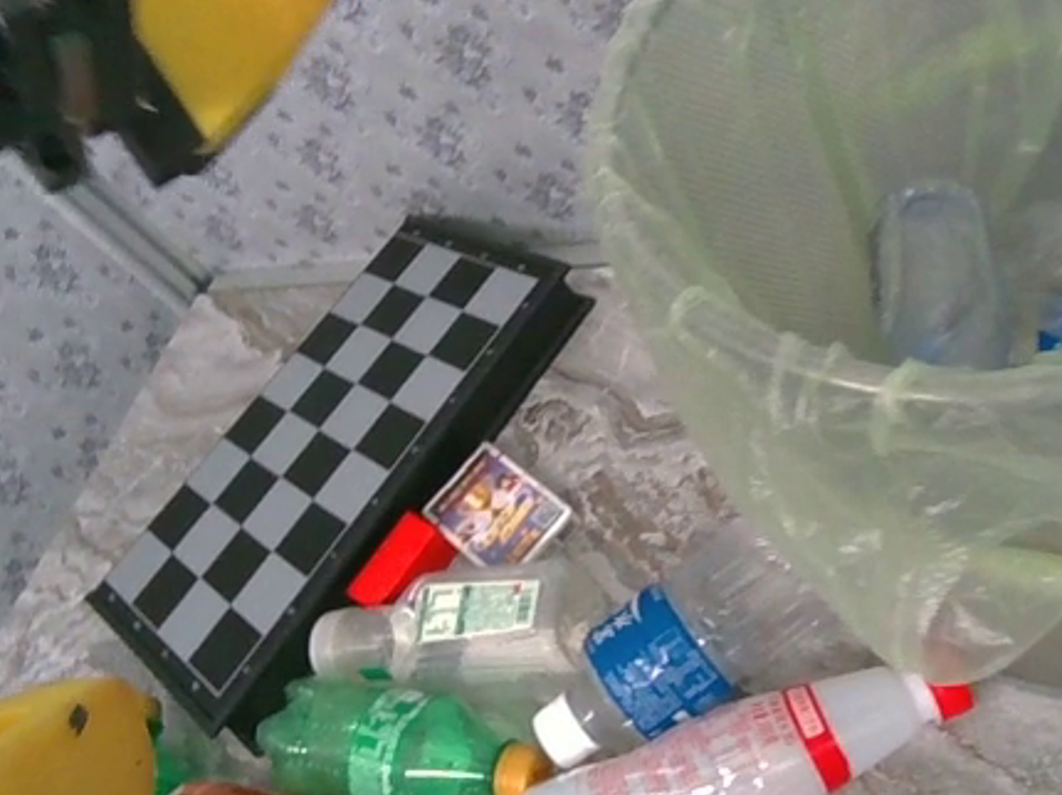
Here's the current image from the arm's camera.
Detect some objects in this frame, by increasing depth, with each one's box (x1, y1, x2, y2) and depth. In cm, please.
- clear plastic bottle: [533, 521, 842, 768]; 43.9 cm
- clear plastic bottle: [872, 180, 1015, 370]; 45.8 cm
- clear plastic bottle: [309, 558, 608, 704]; 48.6 cm
- red box: [346, 514, 459, 607]; 57.2 cm
- black and white chessboard: [89, 220, 590, 736]; 65.5 cm

